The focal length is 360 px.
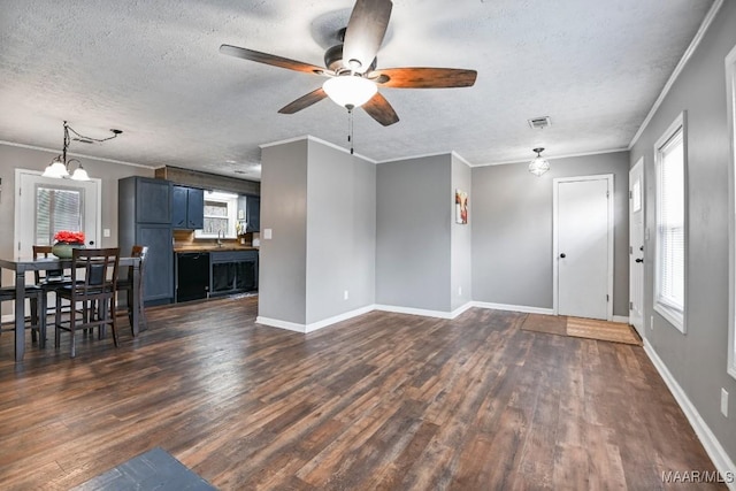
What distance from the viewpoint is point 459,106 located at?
3383 millimetres

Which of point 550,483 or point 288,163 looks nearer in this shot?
point 550,483

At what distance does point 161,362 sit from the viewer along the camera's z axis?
331cm

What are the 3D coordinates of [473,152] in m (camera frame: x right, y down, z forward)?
(1.53, -1.35, 5.19)

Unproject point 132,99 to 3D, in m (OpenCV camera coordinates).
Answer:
(-2.13, -1.33, 3.24)

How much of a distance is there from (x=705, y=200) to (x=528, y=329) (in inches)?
110

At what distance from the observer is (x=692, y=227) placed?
2346 millimetres

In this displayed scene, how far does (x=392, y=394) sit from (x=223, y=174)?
19.3 feet

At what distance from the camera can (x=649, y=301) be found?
369 centimetres

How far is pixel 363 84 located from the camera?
190cm

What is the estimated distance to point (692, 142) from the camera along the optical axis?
2.35 m

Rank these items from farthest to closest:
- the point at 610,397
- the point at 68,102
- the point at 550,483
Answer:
the point at 68,102 → the point at 610,397 → the point at 550,483

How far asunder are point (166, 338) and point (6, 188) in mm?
3276

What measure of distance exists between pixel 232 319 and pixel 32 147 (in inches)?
146

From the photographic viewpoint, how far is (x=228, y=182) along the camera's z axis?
7254mm

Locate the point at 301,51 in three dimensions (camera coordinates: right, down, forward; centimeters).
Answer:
(-45, -132, 243)

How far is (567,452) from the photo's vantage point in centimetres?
197

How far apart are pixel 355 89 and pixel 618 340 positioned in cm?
412

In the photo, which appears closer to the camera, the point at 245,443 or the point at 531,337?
the point at 245,443

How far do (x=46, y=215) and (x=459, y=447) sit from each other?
6349mm

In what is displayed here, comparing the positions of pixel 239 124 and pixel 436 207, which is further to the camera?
pixel 436 207

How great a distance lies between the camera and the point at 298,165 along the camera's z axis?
14.8 feet

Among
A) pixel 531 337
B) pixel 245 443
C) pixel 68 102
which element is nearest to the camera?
pixel 245 443
